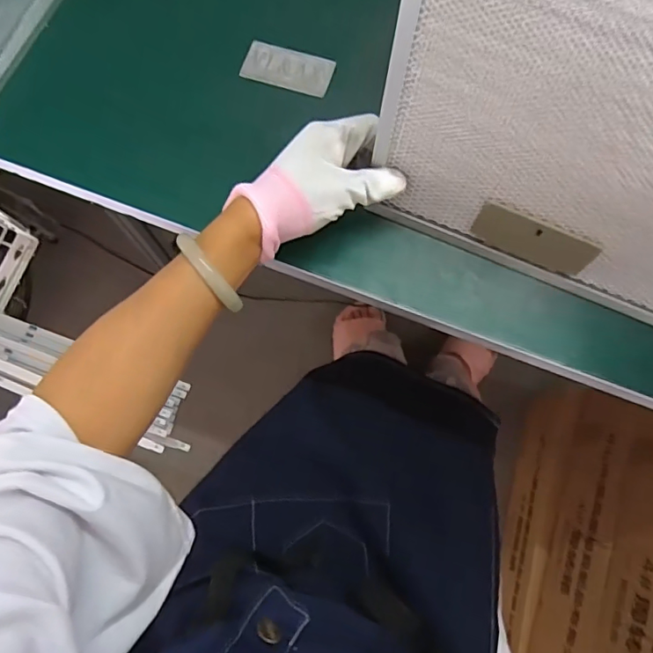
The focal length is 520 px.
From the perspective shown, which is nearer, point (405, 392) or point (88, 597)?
point (88, 597)

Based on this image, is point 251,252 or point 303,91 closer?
point 251,252

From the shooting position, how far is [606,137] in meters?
0.294

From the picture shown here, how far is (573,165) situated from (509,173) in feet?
0.126

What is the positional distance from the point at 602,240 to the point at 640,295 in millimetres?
65

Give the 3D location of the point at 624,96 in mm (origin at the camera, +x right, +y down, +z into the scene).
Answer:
(156, -120, 272)

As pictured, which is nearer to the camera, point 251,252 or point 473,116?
point 473,116

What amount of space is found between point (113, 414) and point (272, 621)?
14.8 cm

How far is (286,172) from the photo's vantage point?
350 millimetres

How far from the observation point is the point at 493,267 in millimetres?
411

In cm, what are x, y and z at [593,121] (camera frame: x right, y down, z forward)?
(14.9, -11.4, 28.9)

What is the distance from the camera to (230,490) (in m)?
0.510

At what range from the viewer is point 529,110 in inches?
11.87

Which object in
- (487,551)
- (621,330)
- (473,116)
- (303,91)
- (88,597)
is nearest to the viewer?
(88,597)

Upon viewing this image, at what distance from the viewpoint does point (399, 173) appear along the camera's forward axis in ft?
1.226

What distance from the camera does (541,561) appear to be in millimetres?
863

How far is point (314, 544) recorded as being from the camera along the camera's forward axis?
19.32 inches

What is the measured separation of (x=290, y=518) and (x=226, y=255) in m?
0.280

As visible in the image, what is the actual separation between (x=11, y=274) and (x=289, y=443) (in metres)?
0.390

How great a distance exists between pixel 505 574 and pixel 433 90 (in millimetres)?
919

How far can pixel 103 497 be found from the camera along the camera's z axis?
0.903 ft

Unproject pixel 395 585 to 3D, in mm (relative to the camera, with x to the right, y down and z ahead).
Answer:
(61, 228, 457)

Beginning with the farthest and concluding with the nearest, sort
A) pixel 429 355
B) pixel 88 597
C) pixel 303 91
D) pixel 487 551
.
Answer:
pixel 429 355 → pixel 487 551 → pixel 303 91 → pixel 88 597
